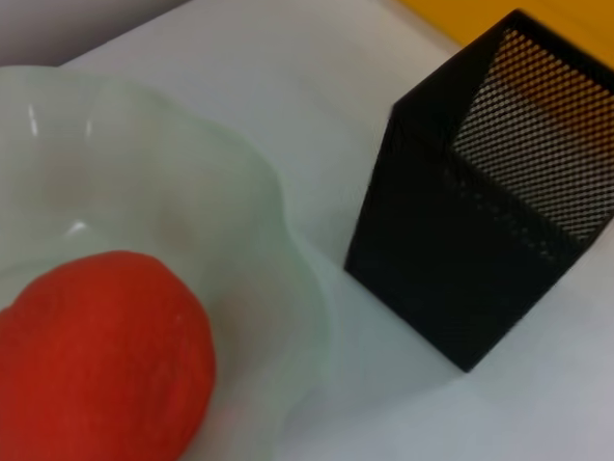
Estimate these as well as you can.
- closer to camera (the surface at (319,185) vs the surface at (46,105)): the surface at (46,105)
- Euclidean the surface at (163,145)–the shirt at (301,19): no shirt visible
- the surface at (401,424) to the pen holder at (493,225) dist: 9.9 cm
